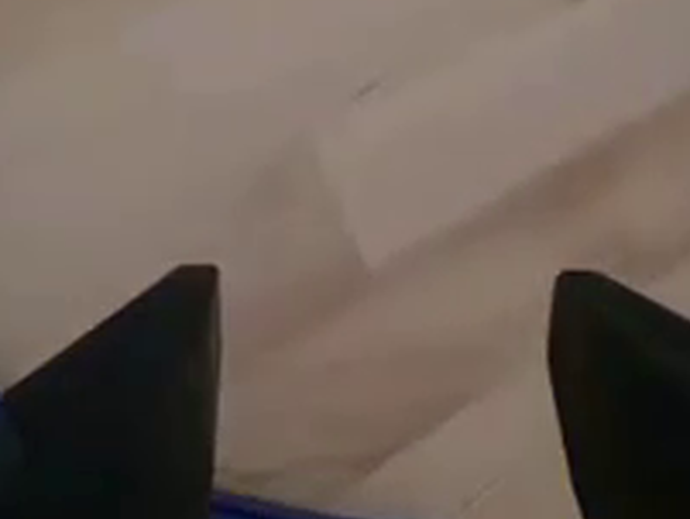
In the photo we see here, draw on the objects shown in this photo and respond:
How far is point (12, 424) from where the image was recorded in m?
0.073

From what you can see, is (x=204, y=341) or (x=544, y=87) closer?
(x=204, y=341)

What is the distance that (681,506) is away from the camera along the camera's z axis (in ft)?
0.269

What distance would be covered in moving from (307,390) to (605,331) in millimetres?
217

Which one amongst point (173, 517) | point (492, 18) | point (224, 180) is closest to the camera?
point (173, 517)

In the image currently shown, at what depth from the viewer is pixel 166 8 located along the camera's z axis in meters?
0.271

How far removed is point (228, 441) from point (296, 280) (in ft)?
0.149

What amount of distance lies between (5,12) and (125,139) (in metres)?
0.042

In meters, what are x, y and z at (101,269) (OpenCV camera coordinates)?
(-0.060, 0.002, 0.272)

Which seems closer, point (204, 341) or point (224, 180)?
point (204, 341)

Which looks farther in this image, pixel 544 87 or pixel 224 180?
pixel 544 87

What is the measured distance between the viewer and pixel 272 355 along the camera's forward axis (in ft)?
0.978

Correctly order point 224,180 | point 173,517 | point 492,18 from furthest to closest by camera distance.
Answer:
1. point 492,18
2. point 224,180
3. point 173,517

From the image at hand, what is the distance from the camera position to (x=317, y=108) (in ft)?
0.968

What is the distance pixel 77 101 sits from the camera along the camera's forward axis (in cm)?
26.4

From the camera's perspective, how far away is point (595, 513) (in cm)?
9.8

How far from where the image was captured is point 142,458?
0.242 ft

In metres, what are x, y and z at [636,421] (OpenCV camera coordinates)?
(0.022, 0.012, 0.088)

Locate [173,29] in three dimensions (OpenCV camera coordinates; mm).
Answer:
(-43, -58, 273)

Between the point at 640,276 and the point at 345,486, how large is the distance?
0.117 m

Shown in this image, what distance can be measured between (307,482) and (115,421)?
0.791 ft

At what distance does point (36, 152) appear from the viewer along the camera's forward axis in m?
0.260
